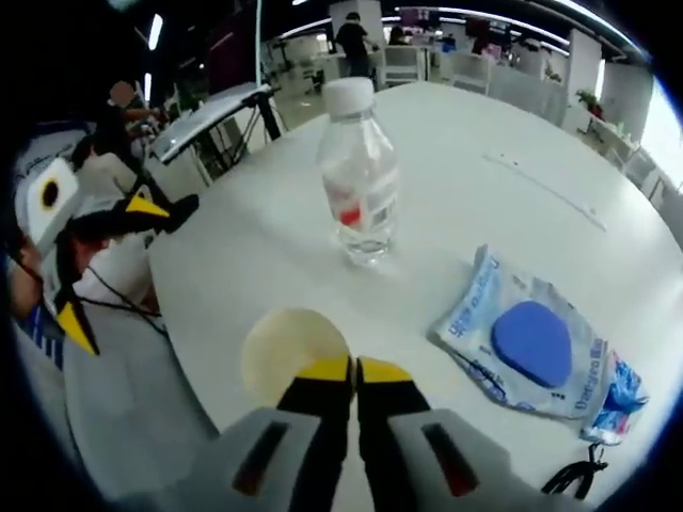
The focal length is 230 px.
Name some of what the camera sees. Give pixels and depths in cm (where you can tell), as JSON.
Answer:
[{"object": "water bottle", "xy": [360, 181]}, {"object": "smaller blue wrapper", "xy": [619, 393]}, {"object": "blue disc", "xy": [525, 344], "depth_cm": 15.1}, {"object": "paper cup", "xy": [292, 350], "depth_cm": 11.4}, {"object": "thin strip", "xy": [544, 190]}]

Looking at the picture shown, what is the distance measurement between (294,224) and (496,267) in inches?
9.92

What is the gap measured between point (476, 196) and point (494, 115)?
1.539ft

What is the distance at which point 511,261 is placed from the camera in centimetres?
21.4

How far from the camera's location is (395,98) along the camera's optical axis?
0.575 metres

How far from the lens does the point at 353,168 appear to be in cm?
14.0

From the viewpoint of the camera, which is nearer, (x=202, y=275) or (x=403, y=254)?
(x=403, y=254)

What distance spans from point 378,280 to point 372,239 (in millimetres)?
49

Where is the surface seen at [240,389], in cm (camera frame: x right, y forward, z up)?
(-11.3, 17.7, -13.3)

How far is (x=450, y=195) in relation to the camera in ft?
0.934

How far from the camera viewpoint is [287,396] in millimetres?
75

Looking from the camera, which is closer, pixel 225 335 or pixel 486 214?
pixel 225 335

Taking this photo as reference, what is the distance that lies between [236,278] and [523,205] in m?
0.420

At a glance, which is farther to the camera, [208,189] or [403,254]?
[208,189]

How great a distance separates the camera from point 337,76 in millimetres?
2914

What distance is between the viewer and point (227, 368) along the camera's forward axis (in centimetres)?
19.1

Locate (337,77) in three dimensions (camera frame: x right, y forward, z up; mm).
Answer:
(-250, 2929, 3160)

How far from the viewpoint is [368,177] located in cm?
14.6
